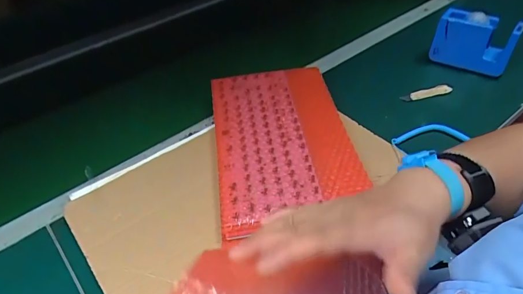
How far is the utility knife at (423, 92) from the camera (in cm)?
59.2
